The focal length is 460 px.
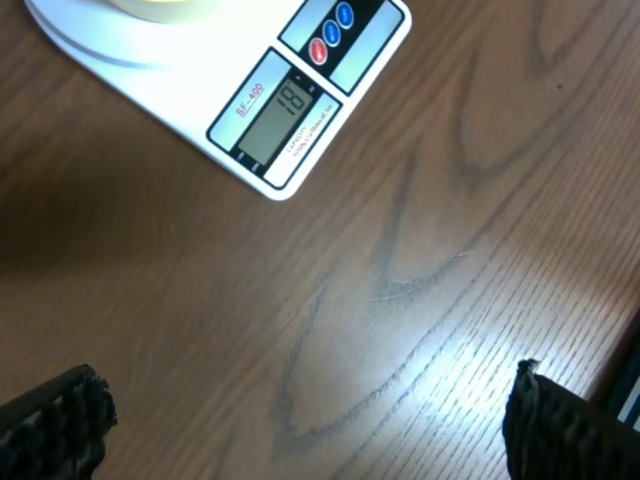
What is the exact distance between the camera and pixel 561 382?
315 millimetres

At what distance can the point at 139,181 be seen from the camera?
0.28 metres

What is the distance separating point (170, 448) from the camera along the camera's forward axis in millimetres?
275

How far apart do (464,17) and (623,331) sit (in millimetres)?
244

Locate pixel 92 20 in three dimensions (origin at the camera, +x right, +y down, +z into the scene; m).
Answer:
(-0.122, -0.118, 0.243)

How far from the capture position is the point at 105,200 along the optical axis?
10.83 inches

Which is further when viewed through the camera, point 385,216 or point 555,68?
point 555,68

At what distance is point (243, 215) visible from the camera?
0.29 meters

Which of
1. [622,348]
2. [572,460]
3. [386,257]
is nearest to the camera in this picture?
[572,460]

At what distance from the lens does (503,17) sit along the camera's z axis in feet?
1.05

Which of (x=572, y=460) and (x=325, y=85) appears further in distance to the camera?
(x=325, y=85)

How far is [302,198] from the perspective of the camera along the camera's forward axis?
293mm

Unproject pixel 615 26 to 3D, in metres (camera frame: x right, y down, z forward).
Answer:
(0.213, -0.155, 0.332)

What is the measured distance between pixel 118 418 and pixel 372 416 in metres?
0.15

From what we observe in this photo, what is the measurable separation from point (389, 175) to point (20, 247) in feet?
0.75

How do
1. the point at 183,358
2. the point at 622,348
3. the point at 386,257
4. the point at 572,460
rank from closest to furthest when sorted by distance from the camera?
the point at 572,460 → the point at 183,358 → the point at 386,257 → the point at 622,348

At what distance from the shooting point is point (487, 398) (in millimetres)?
307

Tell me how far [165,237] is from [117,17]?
0.12 meters

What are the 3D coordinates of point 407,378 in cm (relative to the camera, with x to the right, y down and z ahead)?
(5.7, 8.9, 29.9)

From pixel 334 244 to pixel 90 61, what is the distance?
7.00 inches

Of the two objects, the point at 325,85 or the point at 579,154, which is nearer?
the point at 325,85

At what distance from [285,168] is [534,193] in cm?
17.3

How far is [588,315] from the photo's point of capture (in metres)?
0.32
